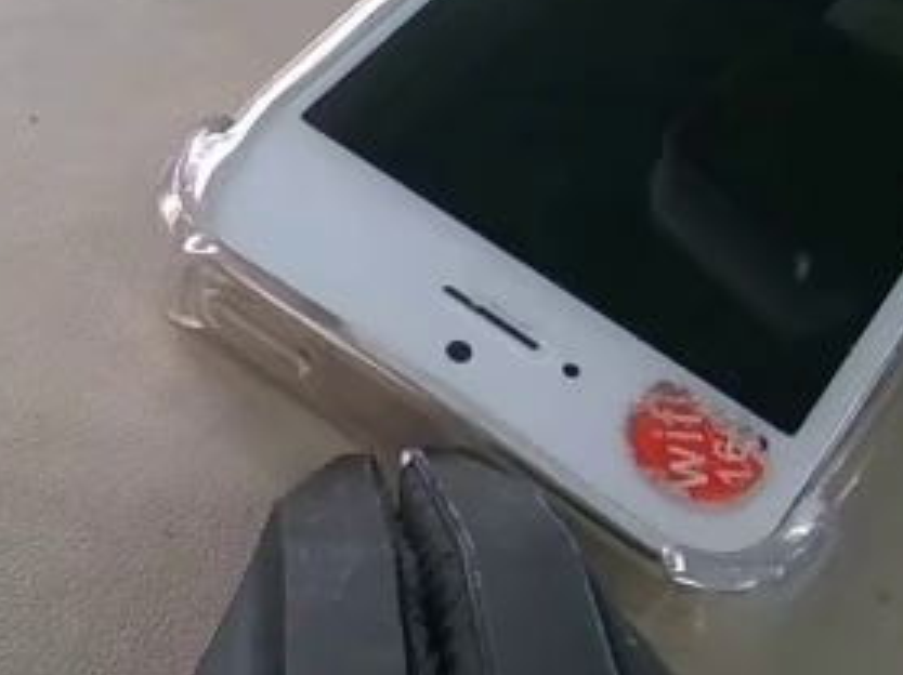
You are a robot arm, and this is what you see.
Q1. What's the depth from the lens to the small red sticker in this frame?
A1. about 10.3 centimetres

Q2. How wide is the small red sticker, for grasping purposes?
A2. about 1.1 centimetres

